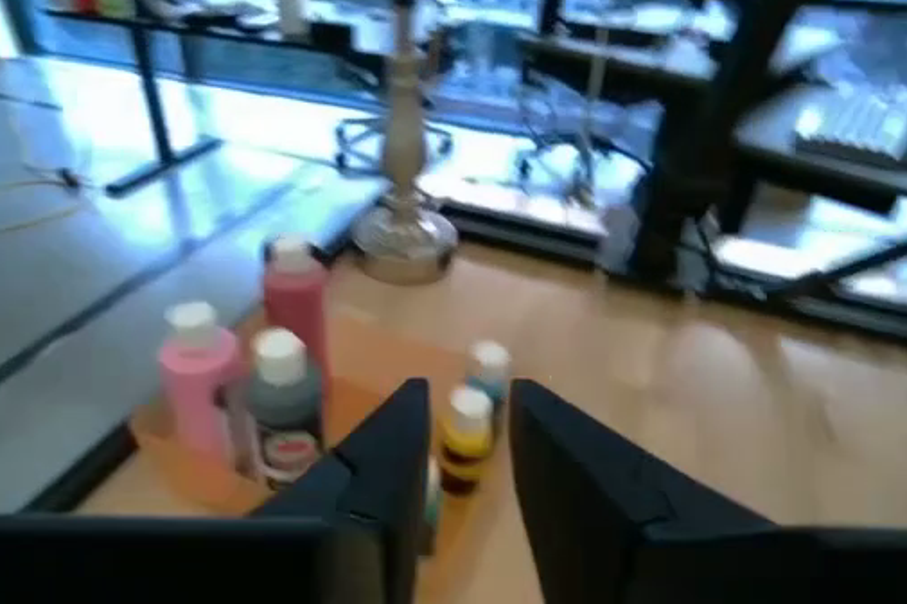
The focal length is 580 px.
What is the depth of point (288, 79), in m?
3.775
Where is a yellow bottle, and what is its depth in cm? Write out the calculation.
Position in the image: (466, 423)
Edge pixels: (442, 440), (491, 440)
Size in the image = 491 - 442 = 49 px
Real size ≈ 3.4 cm
Depth = focal length × real size / size in the image = 580 × 3.4 / 49 = 40.2 cm
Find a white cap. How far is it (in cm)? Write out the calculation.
Position in the image: (277, 347)
Edge pixels: (280, 328), (280, 385)
Size in the image = 385 - 328 = 57 px
Real size ≈ 3.4 cm
Depth = focal length × real size / size in the image = 580 × 3.4 / 57 = 34.6 cm
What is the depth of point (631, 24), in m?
1.140
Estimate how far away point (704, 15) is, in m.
1.278
